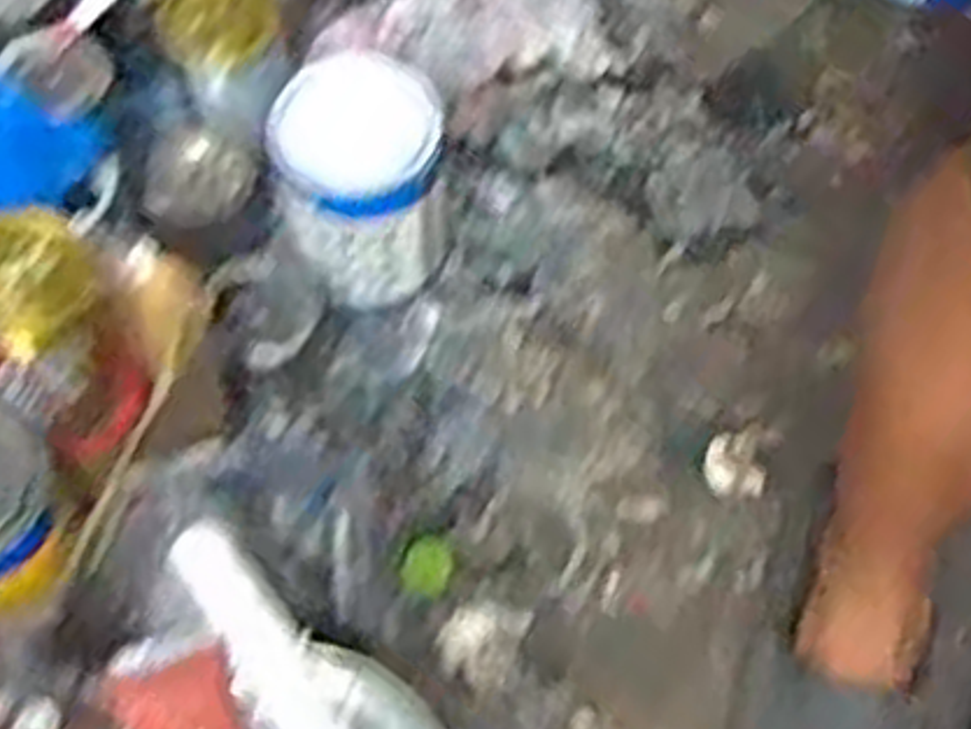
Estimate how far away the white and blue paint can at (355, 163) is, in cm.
100.6
